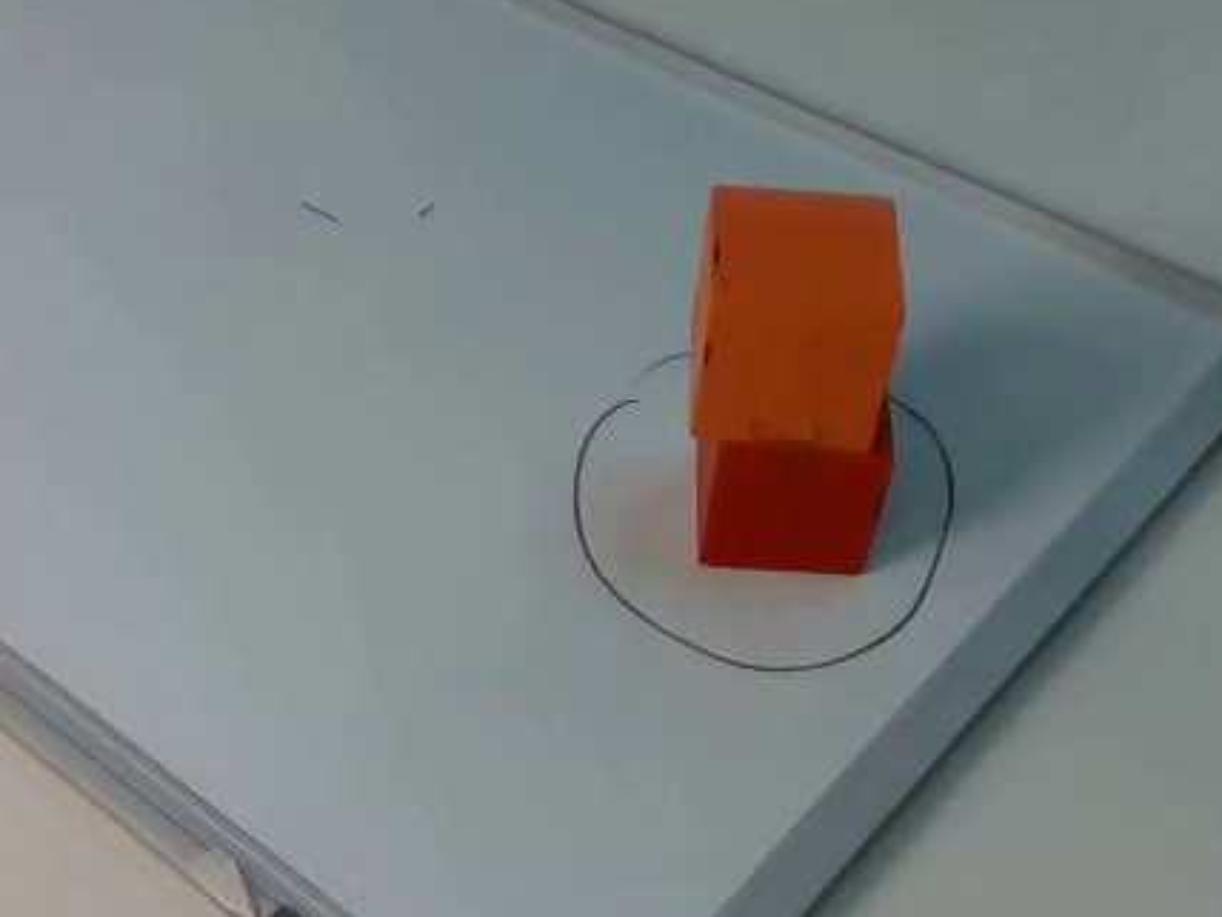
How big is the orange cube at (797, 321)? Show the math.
Actual size ≈ 6.6 cm
Opposite edges: (790, 437), (806, 192)
Size in the image = sqrt((806 - 790)^2 + (437 - 192)^2) = 246 px
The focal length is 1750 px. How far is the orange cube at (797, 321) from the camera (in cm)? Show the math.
Distance = focal length * actual size / size in the image = 1750 * 6.6 / 246 = 47.0 cm
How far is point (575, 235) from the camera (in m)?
0.630
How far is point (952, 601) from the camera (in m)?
0.516
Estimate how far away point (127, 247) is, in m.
0.624
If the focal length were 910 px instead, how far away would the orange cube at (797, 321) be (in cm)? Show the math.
Distance = focal length * actual size / size in the image = 910 * 6.6 / 246 = 24.4 cm
